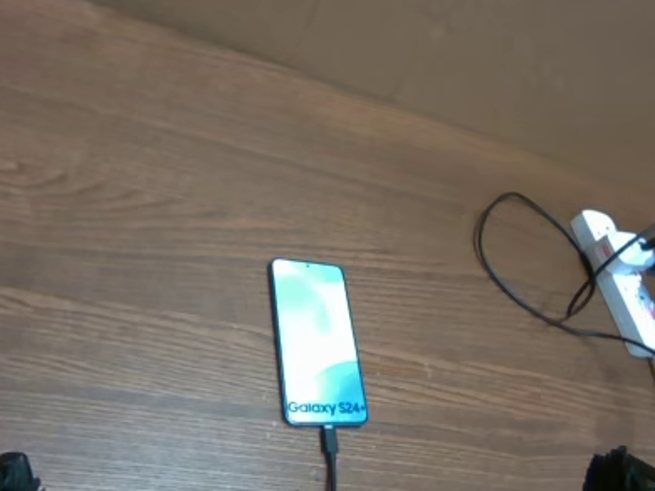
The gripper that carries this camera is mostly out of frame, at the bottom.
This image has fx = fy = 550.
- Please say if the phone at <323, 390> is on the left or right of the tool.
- right
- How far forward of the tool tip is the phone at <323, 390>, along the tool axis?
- 0.303 m
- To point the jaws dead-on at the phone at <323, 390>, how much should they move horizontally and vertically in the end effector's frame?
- 0.019 m to the right; 0.205 m down
